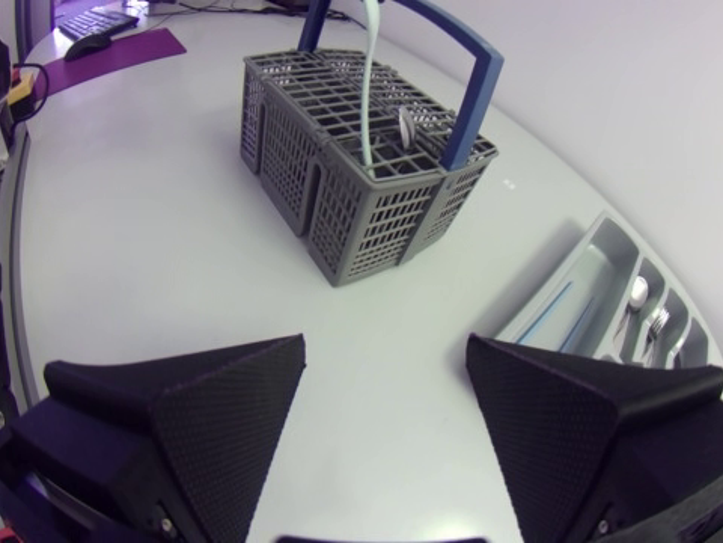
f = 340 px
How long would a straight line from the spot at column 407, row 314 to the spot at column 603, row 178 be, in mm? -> Roughly 577 mm in a straight line.
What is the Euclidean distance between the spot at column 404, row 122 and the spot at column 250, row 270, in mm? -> 172 mm or so.
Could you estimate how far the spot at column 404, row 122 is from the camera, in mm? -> Looks like 228 mm.
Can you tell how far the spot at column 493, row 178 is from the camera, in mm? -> Looks like 469 mm.
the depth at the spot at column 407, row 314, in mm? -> Around 293 mm.
